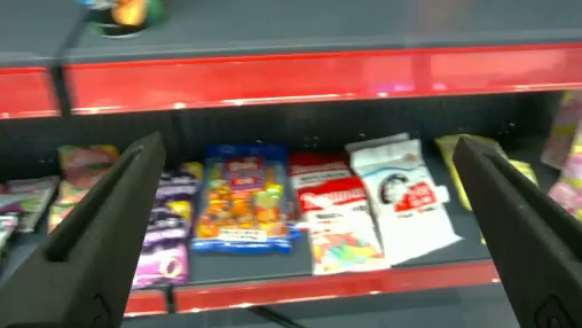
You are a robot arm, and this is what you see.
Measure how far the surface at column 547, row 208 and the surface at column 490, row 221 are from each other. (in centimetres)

1.6 centimetres

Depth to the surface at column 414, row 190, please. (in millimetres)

677 millimetres

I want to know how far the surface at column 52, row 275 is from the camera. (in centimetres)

7.3 centimetres

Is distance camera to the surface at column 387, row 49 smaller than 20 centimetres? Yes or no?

No

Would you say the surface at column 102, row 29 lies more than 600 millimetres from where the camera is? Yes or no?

No

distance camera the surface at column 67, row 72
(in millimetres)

294 millimetres

